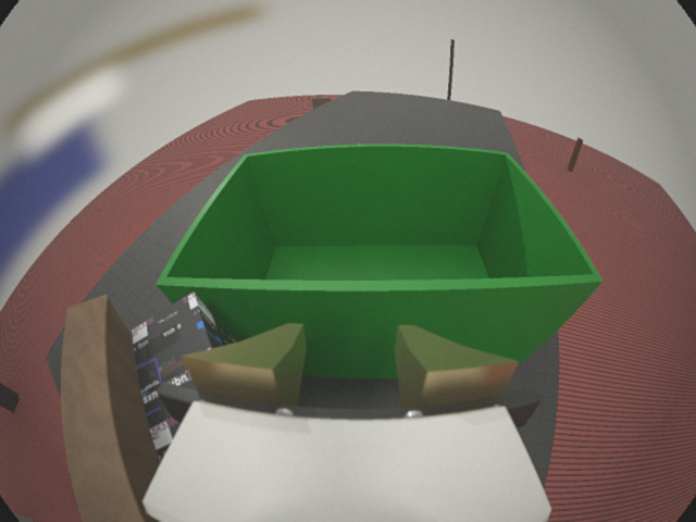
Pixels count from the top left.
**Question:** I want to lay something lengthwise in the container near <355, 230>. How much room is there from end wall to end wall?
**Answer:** 34.1 cm

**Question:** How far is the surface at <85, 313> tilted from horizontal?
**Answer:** 16°

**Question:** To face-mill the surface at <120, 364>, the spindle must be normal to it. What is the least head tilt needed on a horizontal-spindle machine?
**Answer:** 16°

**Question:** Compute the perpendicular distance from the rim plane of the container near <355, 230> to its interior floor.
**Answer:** 16.9 cm

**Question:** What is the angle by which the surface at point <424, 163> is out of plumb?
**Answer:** 0°

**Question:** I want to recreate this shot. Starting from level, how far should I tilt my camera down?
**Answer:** 47°

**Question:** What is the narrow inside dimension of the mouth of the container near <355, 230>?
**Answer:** 20.5 cm

